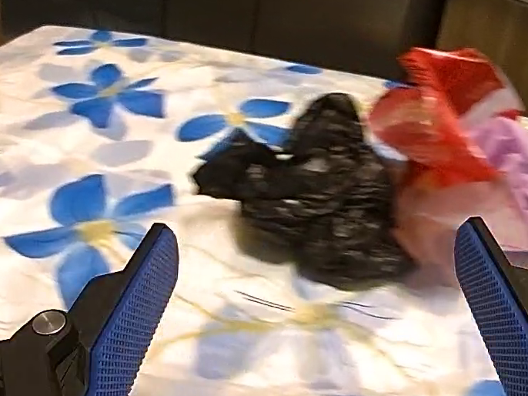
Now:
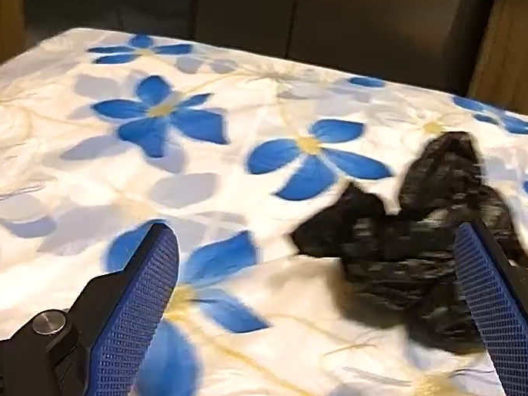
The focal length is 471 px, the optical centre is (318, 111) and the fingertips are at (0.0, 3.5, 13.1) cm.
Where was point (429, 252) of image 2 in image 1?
[307, 193]
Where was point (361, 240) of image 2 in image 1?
[251, 182]
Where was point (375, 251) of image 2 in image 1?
[264, 192]
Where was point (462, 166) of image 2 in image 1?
[341, 122]
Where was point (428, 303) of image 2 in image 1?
[309, 238]
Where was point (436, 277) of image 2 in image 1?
[315, 215]
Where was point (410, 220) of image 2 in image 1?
[292, 165]
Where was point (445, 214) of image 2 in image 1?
[324, 162]
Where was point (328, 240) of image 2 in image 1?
[225, 182]
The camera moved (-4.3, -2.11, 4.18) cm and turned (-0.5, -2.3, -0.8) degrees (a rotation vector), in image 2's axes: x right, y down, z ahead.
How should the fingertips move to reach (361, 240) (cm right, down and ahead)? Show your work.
In image 1: (251, 182)
Lens distortion: small
Without the rotation = (251, 182) rotated by (0.5, 2.3, 0.8) degrees = (269, 177)
Parallax in x = 269 − 361 = -92 px
Pixels from centre = 269 − 318 = -49 px
Depth = (focal length × move right − pixels from centre × move ahead) ÷ parallax = (471 × (-4.3) − (-49) × 4.18) ÷ (-92) = (-2025.3 − (-204.82)) ÷ (-92) = -1820.48 ÷ (-92) = 19.8 cm
Right of the camera ≈ 1.9 cm
Down from the camera ≈ 5.6 cm
Offset = (right, down, depth) − fingertips = (1.9, 5.6, 19.8) − (0.0, 3.5, 13.1) = (1.9, 2.1, 6.7) cm
Between the fingers? no
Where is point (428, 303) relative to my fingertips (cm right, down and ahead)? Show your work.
In image 1: (309, 238)
Lens distortion: too large to triangulate
Depth by eye ≈ 18.5 cm
Right of the camera ≈ 4.7 cm
Down from the camera ≈ 8.2 cm
Offset = (right, down, depth) − fingertips = (4.7, 8.2, 18.5) − (0.0, 3.5, 13.1) = (4.7, 4.7, 5.4) cm
Between the fingers? no
